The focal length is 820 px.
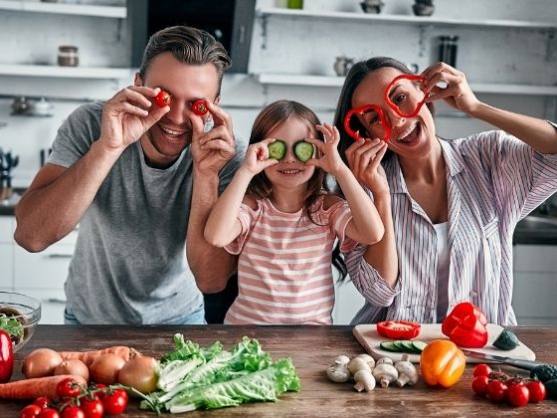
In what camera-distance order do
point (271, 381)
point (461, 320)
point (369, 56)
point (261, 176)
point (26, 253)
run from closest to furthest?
point (271, 381)
point (461, 320)
point (261, 176)
point (26, 253)
point (369, 56)

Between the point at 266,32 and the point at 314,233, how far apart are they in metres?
2.61

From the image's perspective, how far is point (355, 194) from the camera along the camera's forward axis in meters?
2.17

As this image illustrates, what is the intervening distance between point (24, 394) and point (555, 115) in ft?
13.4

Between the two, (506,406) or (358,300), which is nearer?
(506,406)

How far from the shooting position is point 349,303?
4.19m

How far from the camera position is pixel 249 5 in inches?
172

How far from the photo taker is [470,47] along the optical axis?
192 inches

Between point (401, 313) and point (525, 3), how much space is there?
124 inches

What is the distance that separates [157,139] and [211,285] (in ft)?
1.47

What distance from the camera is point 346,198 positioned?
7.21 feet

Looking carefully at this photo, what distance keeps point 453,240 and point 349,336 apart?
452mm

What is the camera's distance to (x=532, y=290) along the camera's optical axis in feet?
13.5

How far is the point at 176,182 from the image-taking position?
2412 millimetres

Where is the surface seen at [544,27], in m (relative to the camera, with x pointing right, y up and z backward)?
(1.49, 1.02, -4.62)

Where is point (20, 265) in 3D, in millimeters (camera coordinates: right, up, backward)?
(-1289, -281, -4096)

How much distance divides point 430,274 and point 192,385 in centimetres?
94

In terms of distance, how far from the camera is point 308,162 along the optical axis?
2.24 meters

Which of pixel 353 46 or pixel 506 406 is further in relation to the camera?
pixel 353 46

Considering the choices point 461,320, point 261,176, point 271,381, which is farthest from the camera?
point 261,176

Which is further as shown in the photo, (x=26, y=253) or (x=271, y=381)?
(x=26, y=253)

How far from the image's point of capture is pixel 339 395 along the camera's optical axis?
5.76 feet

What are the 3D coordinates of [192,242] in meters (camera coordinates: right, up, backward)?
(-0.24, -0.09, -2.27)
